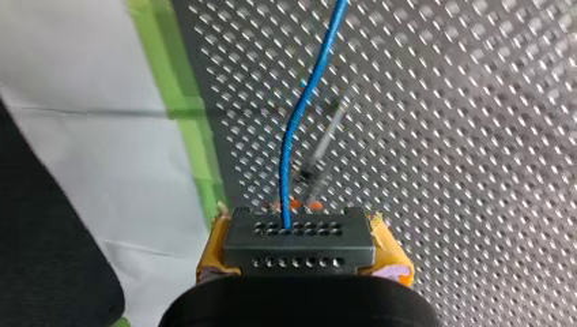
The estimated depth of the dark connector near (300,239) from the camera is 113 millimetres.
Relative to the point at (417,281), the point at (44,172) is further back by 123 millimetres.
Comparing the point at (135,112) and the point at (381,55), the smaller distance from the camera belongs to the point at (381,55).
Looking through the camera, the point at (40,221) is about 637 millimetres away.
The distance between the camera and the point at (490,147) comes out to 377 millimetres.
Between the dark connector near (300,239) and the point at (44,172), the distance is 627 millimetres.
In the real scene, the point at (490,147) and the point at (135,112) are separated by 387 millimetres, point to point.
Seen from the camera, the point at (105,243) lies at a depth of 684 millimetres.
